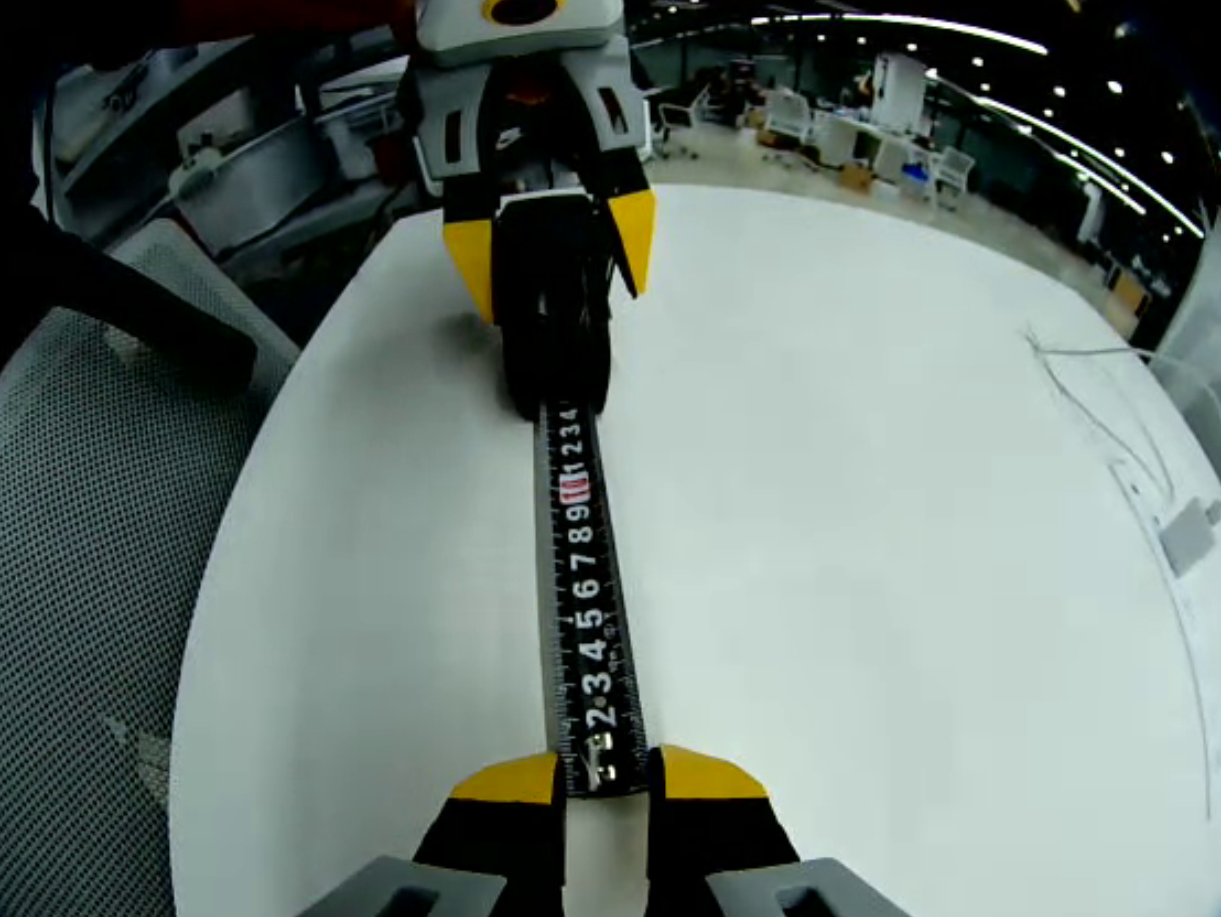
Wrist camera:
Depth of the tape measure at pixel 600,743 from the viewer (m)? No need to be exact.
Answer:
~0.11 m.
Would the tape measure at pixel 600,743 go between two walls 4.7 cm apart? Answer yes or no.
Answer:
Yes.
